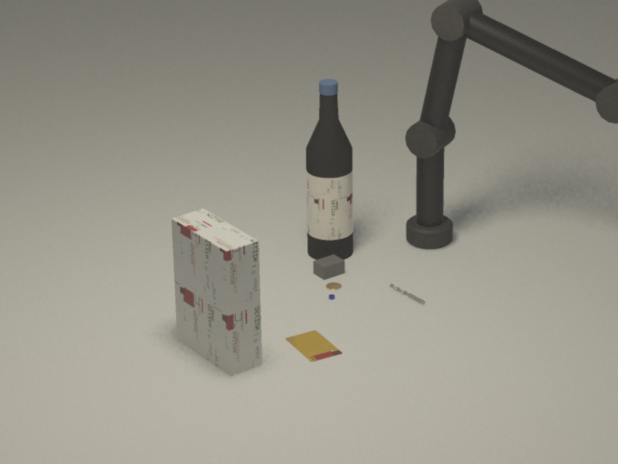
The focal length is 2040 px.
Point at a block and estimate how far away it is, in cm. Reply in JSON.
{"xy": [328, 267], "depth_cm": 329.4}
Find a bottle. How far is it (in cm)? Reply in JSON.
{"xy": [329, 181], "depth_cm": 329.6}
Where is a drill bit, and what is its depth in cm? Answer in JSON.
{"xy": [409, 295], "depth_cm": 323.5}
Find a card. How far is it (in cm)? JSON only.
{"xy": [314, 346], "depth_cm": 309.6}
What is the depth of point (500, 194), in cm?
359.1
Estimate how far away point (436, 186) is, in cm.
336.2
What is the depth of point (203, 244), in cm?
297.7
